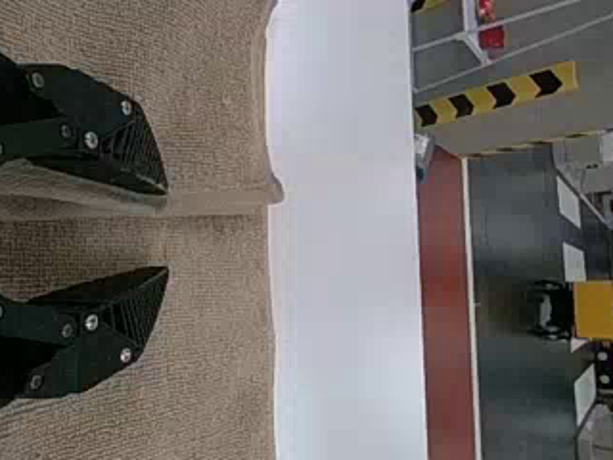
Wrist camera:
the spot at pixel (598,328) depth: 12.5 ft.
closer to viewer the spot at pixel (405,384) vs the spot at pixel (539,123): The spot at pixel (405,384).
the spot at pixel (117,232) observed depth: 0.6 ft.
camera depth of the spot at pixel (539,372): 13.7 ft.
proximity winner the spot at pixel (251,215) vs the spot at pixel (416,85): The spot at pixel (251,215).
